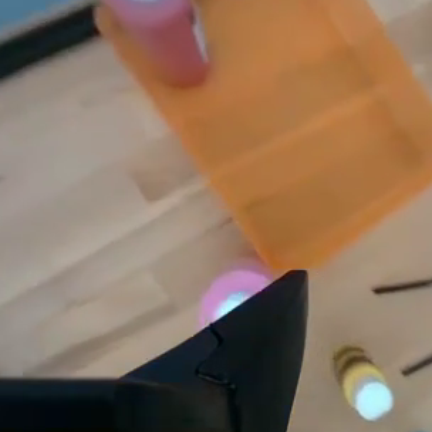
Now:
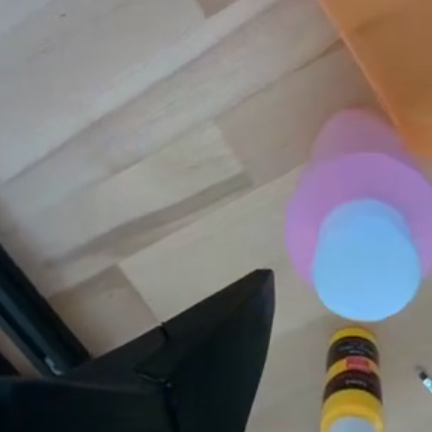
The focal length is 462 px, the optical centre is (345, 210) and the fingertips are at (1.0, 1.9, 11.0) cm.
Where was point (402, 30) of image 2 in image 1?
[270, 208]
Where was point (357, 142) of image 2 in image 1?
[246, 274]
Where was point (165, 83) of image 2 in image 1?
[115, 244]
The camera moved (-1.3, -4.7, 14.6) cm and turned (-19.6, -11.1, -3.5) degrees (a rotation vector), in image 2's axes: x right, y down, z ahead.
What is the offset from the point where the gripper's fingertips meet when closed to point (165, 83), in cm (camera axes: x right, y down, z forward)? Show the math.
In image 1: (115, 244)
Lens distortion: small
Without the rotation = (115, 244) rotated by (19.6, 11.1, 3.5) degrees = (216, 75)
Shift in x = 216 - 165 = 51 px
Pixels from centre = 216 - 345 = -129 px
Depth = (focal length * move right - pixels from centre * move ahead) / shift = (462 * (-1.3) - (-129) * 14.6) / 51 = (-600.6 - (-1883.4)) / 51 = 1282.8 / 51 = 25.2 cm
Right of the camera = (x - centre x) * depth / focal length = (165 - 345) * 25.2 / 462 = -9.8 cm
Down from the camera = (y - centre y) * depth / focal length = (83 - 210) * 25.2 / 462 = -6.9 cm
From the fingertips = (right, down, depth) - fingertips = (-9.8, -6.9, 25.2) - (1.0, 1.9, 11.0) = (-10.8, -8.8, 14.2) cm
If I closed now, would that point be between the fingertips? no
